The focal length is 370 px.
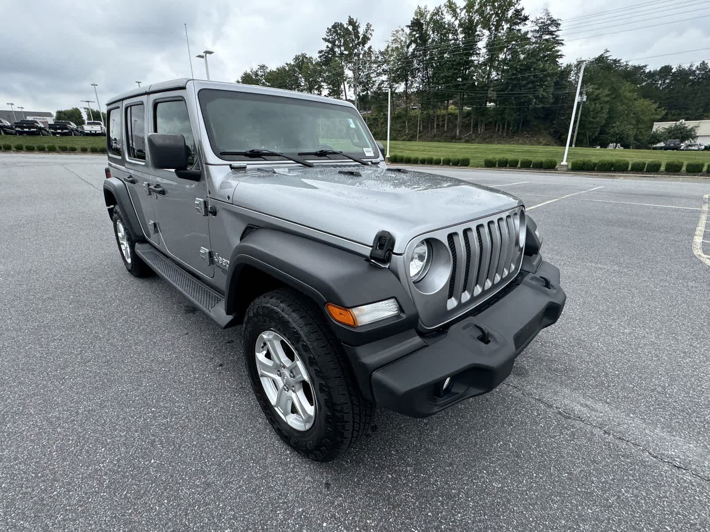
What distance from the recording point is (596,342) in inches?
118

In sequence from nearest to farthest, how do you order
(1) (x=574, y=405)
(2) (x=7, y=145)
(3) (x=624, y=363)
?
(1) (x=574, y=405) < (3) (x=624, y=363) < (2) (x=7, y=145)

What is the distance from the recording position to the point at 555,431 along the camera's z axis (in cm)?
209

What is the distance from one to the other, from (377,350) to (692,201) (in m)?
12.6

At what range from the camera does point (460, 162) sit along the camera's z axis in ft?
76.5

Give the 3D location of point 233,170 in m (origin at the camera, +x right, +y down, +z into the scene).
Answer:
(-0.79, -0.62, 2.38)

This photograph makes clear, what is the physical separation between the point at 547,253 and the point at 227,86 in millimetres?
4610

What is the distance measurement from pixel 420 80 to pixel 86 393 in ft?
218

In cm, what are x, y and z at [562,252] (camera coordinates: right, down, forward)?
(300, -19, 530)

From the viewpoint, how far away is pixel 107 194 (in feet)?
13.9

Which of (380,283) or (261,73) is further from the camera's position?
(261,73)

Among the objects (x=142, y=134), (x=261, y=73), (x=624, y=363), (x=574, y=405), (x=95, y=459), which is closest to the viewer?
(x=95, y=459)

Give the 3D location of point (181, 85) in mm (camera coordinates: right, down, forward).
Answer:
(-1212, -1258, 2561)

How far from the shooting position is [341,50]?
212 ft

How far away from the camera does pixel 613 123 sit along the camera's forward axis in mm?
57062

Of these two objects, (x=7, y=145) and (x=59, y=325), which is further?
(x=7, y=145)

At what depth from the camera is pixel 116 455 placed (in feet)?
6.30

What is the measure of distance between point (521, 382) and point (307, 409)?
1536mm

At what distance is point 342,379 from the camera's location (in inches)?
62.3

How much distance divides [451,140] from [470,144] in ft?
30.4

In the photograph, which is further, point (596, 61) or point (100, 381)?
point (596, 61)

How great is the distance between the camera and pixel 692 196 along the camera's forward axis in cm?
1093

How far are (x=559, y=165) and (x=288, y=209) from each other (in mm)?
24067
